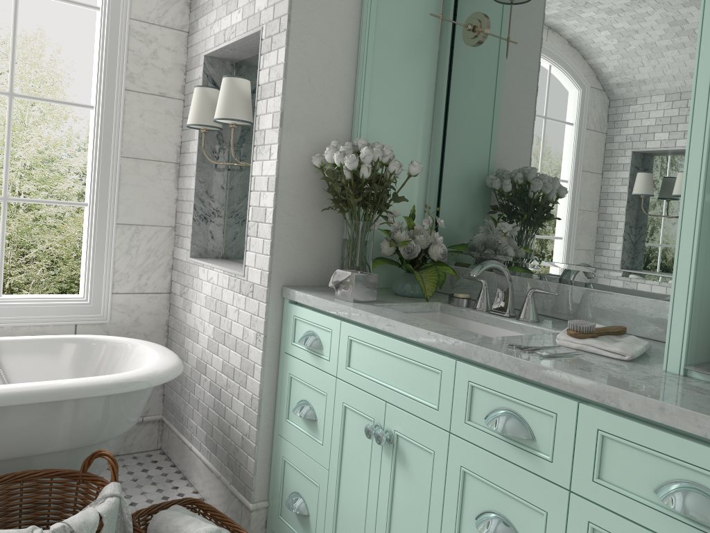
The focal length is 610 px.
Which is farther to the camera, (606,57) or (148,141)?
(148,141)

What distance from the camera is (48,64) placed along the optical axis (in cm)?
765

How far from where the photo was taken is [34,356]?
9.58 feet

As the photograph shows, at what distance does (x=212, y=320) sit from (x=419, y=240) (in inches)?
45.6

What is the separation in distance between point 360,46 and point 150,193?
151 cm

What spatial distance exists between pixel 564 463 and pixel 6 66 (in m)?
8.01

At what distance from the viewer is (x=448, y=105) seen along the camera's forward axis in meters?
2.87

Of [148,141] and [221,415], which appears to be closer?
[221,415]

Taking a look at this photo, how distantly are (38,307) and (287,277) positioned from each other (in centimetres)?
147

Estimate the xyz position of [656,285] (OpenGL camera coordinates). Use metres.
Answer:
(0.98, -0.15, -2.01)

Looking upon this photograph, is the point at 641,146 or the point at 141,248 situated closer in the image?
the point at 641,146

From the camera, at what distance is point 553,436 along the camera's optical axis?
1477 mm

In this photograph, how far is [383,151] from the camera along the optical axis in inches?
95.6

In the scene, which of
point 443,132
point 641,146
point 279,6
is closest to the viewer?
point 641,146

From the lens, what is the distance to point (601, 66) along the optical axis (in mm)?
2224

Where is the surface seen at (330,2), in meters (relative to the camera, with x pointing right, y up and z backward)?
(-0.11, 1.02, -2.64)

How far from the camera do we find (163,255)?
3533 millimetres

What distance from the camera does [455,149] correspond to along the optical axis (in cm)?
282

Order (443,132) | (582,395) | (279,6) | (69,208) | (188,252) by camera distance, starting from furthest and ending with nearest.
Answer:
(69,208), (188,252), (443,132), (279,6), (582,395)

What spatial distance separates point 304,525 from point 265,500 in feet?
1.02

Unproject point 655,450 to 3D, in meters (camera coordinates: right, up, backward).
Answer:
(0.63, -0.44, -1.28)

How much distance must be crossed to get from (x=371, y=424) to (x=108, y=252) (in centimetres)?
201

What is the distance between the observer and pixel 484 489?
166 centimetres
